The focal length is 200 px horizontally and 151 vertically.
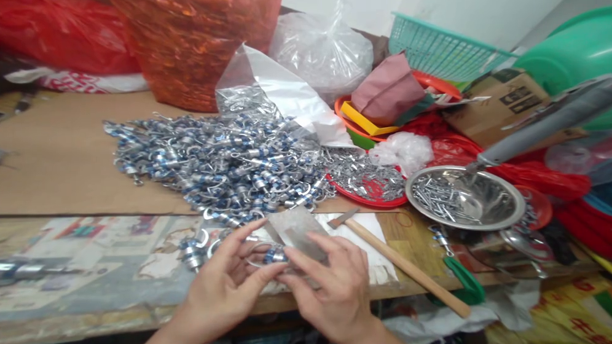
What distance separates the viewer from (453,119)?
463 mm

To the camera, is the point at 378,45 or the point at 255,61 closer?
the point at 255,61

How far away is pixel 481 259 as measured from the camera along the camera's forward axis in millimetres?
337

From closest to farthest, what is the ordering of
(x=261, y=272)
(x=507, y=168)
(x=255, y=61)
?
(x=261, y=272), (x=255, y=61), (x=507, y=168)

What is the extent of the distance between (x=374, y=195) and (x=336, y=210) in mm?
111

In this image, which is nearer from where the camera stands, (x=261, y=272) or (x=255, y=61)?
(x=261, y=272)

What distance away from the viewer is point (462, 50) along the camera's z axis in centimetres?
33.5

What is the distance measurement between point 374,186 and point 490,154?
23.2cm

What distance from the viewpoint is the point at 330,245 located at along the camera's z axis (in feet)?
0.712

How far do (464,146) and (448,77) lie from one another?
0.230 meters

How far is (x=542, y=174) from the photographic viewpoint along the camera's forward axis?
40.0 cm

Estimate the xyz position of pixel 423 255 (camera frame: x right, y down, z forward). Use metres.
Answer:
(0.222, 0.208, 0.341)

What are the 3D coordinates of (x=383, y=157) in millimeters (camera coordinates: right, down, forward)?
(208, -52, 496)

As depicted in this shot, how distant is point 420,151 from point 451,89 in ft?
0.652

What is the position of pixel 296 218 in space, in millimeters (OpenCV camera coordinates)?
(-12, 94, 296)

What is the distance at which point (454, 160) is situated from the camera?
0.467m

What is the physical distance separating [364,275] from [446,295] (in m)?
0.189

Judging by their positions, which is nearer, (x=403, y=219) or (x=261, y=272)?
(x=261, y=272)

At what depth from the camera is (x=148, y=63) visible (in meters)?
0.431

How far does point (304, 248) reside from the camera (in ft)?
0.865

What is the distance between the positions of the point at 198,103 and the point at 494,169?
2.572ft

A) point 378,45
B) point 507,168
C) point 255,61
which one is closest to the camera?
point 255,61

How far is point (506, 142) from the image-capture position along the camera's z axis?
24.4cm
